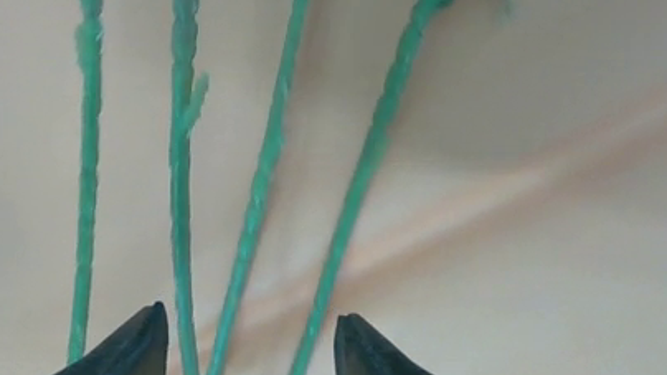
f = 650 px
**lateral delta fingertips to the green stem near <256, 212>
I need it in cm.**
right 0.1cm

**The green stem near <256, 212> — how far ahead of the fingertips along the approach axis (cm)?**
~5.7cm

